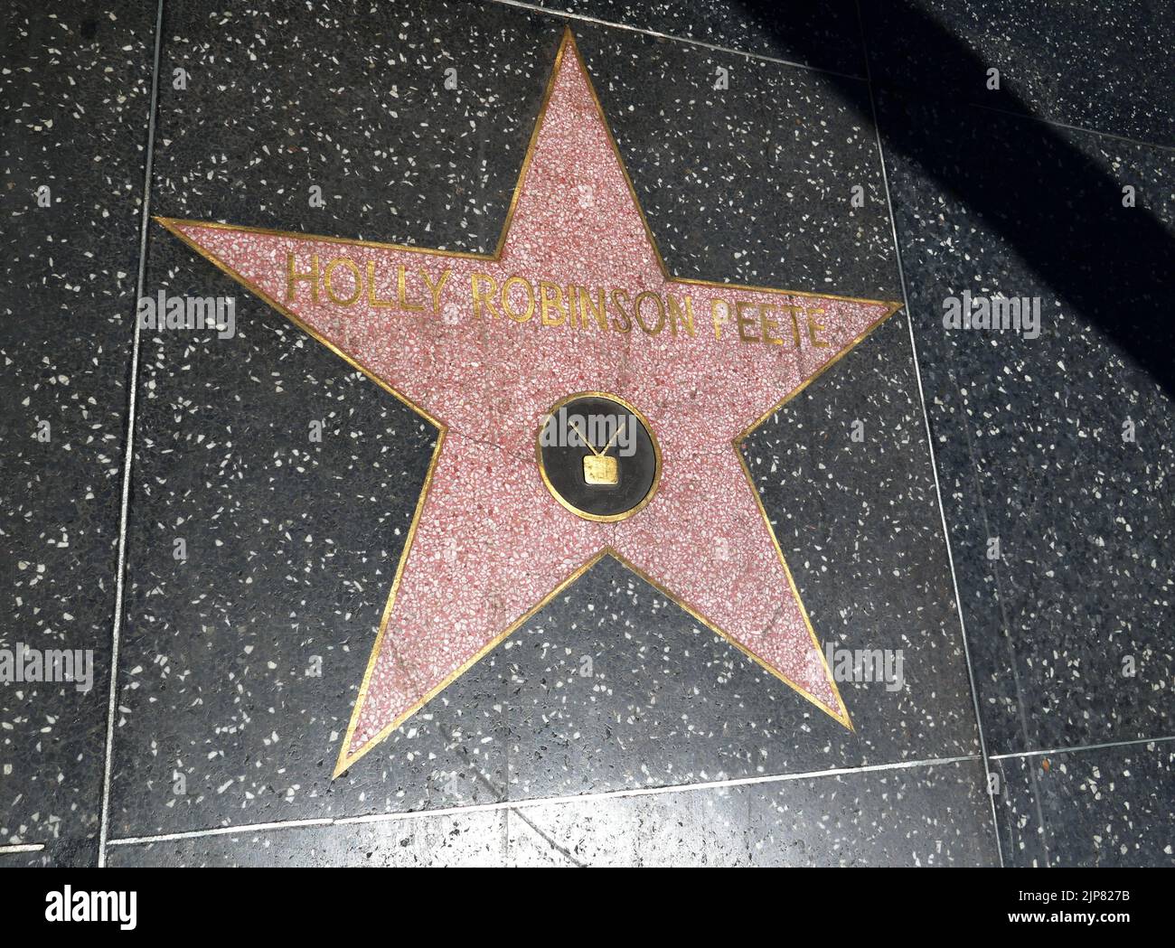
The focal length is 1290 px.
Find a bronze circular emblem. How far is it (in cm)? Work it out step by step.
Position in the image: (598, 456)
Edge pixels: (559, 399), (635, 511)
Size in pixels = sqrt((635 - 559)^2 + (511 - 399)^2) = 135 px
True size: about 15.2 cm
Depth = focal length * true size / size in pixels = 1290 * 15.2 / 135 = 145.2 cm
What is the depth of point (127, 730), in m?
1.240
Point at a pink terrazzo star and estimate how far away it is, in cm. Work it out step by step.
Position in the image: (531, 365)
Edge pixels: (220, 224), (849, 724)
Size in pixels = sqrt((849 - 220)^2 + (724 - 224)^2) = 804 px
True size: about 90.2 cm
Depth = focal length * true size / size in pixels = 1290 * 90.2 / 804 = 144.7 cm
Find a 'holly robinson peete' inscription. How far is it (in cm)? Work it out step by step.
Position in the image: (553, 305)
Edge pixels: (286, 276), (822, 328)
Size in pixels = sqrt((822 - 286)^2 + (328 - 276)^2) = 539 px
True size: about 62.3 cm
Depth = focal length * true size / size in pixels = 1290 * 62.3 / 539 = 149.1 cm
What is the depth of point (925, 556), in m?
1.568
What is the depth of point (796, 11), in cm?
174.7
